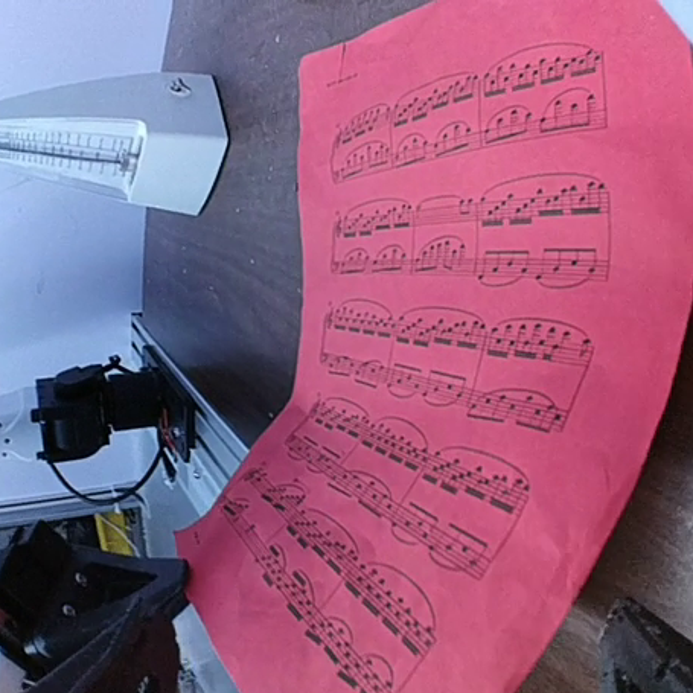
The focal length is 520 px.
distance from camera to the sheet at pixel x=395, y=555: 163 millimetres
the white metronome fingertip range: 381 millimetres
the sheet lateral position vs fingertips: right by 4 millimetres
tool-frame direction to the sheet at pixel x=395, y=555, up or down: down
